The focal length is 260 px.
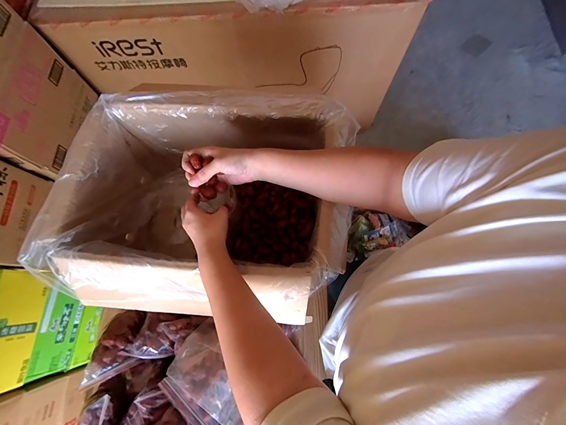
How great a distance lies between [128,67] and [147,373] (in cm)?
111.7

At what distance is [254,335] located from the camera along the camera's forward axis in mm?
307

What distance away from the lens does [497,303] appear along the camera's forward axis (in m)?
0.18

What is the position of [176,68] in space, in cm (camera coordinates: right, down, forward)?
(-43.9, -59.2, 106.1)

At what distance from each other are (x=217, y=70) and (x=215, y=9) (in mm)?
226

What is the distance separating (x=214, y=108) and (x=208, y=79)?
0.73m

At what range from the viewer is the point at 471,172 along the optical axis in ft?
0.83

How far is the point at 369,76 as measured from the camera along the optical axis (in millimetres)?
1156

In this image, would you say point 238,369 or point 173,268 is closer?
point 238,369

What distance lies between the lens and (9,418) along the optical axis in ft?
2.81

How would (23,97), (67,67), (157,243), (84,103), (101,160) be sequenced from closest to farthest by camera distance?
(101,160) < (157,243) < (23,97) < (67,67) < (84,103)

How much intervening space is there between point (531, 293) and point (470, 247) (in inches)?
2.27

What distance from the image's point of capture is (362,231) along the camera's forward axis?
114.8 centimetres

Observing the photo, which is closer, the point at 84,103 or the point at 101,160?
the point at 101,160

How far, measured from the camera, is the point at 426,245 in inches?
10.86

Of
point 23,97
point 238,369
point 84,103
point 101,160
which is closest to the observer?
point 238,369

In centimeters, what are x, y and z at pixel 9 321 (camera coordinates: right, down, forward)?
(-90.8, 36.2, 85.6)

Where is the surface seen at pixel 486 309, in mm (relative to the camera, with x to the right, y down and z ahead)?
(146, 69, 184)

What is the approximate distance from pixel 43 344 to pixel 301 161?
1.24 meters

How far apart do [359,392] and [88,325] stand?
1.37 metres

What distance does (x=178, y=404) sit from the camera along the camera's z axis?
44.7 cm

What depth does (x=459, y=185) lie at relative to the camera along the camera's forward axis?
262 millimetres

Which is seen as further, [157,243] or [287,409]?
[157,243]
